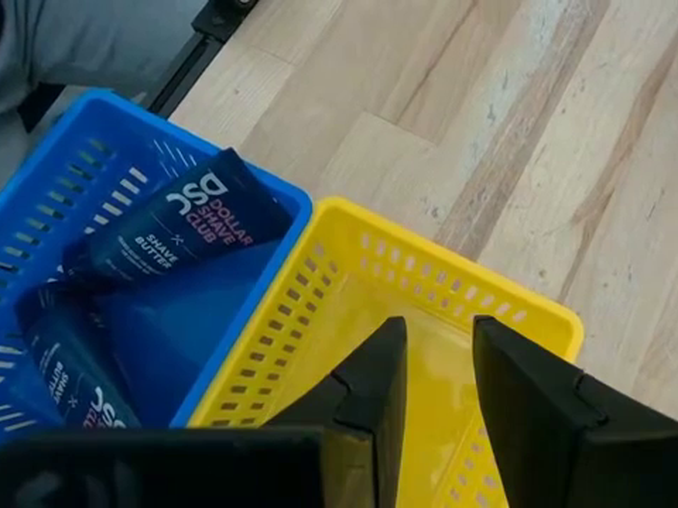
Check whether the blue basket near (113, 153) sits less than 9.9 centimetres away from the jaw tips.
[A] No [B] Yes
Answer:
A
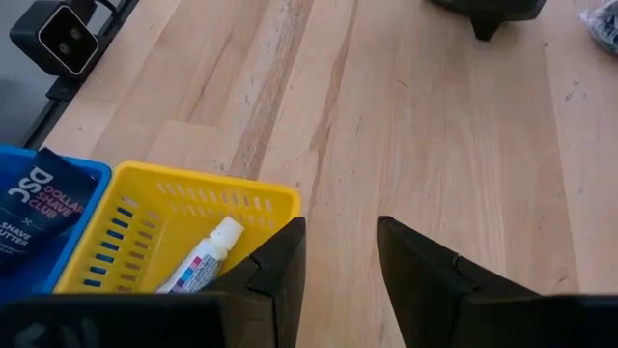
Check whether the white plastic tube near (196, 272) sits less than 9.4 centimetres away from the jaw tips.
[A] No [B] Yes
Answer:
A
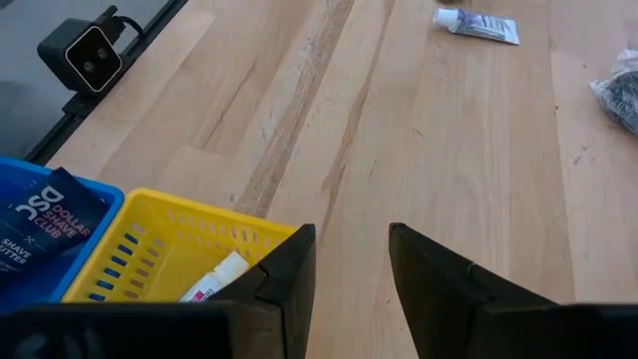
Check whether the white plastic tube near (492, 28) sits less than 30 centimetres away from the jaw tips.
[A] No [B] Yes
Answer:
A
